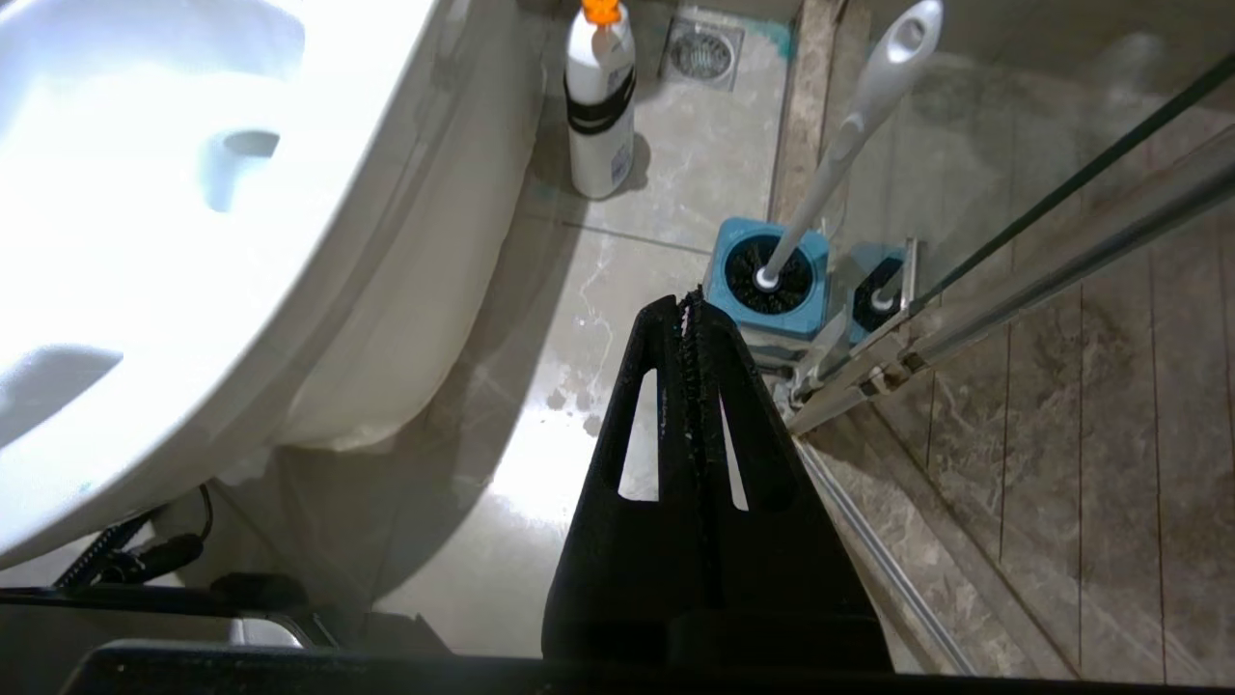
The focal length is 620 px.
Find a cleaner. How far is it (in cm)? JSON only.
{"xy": [597, 105], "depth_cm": 58.6}
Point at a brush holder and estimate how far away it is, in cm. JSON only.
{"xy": [772, 291], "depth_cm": 55.3}
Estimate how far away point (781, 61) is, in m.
0.82
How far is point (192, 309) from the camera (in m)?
0.29
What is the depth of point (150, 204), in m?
0.48
